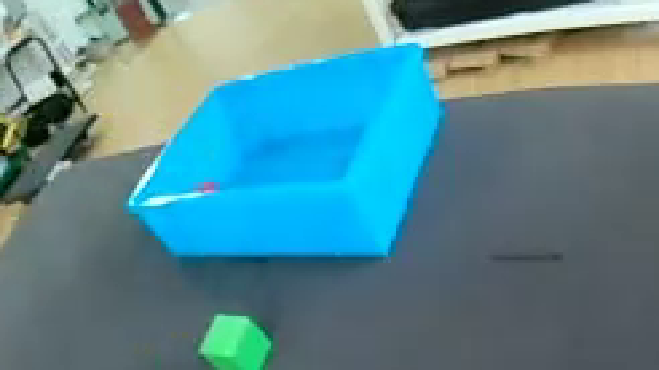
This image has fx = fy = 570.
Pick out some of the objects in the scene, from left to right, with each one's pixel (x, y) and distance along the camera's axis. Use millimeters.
- black bag: [49, 113], 3278 mm
- blue plastic bin: [312, 159], 503 mm

